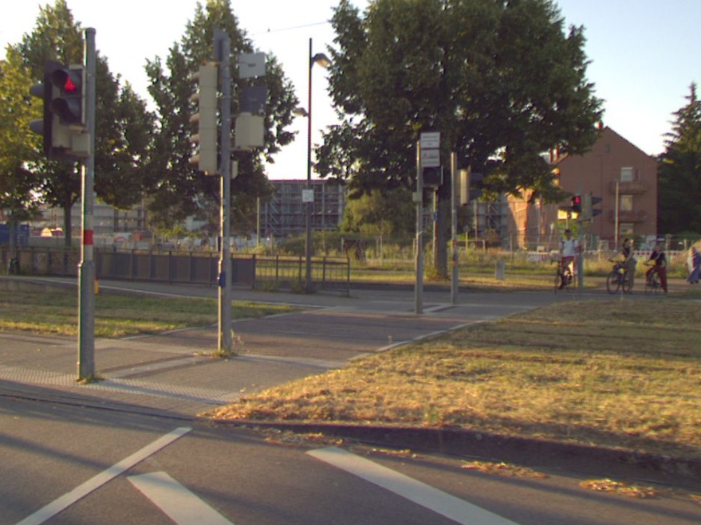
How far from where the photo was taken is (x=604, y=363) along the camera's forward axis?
9435 mm

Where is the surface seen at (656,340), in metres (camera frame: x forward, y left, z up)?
(11.66, -4.20, -1.04)

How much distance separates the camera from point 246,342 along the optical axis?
444 inches

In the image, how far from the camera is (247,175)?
3519 centimetres

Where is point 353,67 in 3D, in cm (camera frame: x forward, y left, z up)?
(2701, -9, 648)

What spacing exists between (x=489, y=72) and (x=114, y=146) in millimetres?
18509

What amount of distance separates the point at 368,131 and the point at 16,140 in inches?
513

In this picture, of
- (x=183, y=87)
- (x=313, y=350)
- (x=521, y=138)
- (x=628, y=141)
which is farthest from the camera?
(x=628, y=141)

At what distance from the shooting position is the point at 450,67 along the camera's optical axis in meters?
28.3

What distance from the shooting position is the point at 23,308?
16.5m

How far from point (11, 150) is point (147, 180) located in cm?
1296

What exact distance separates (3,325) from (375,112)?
17.7m

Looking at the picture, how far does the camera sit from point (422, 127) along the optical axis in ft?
99.6

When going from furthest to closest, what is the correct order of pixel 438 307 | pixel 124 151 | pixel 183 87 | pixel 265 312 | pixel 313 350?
pixel 124 151, pixel 183 87, pixel 438 307, pixel 265 312, pixel 313 350

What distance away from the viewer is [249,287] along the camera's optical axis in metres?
21.3

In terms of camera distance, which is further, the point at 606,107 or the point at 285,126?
the point at 285,126

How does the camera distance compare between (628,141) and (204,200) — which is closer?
(204,200)

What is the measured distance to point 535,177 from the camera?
104 feet

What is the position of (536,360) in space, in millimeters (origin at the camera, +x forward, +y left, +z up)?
(9548, -2111, -1092)

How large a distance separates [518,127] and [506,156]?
1.71 meters

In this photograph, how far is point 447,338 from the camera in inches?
467

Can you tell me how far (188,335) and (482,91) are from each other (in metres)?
19.1

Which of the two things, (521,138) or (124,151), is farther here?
(124,151)
